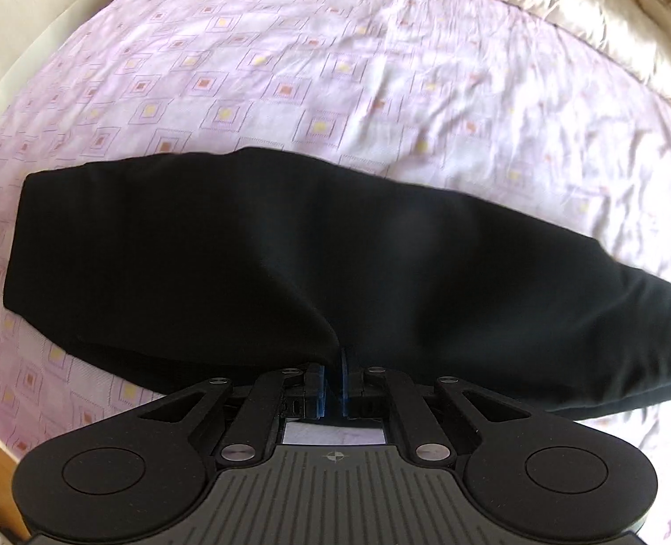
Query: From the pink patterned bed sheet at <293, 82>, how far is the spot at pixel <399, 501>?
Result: Just about 12.1 inches.
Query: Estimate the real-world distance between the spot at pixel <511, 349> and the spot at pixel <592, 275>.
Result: Straight line: 3.2 inches.
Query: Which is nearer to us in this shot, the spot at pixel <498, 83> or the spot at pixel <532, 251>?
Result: The spot at pixel <532, 251> is the nearer one.
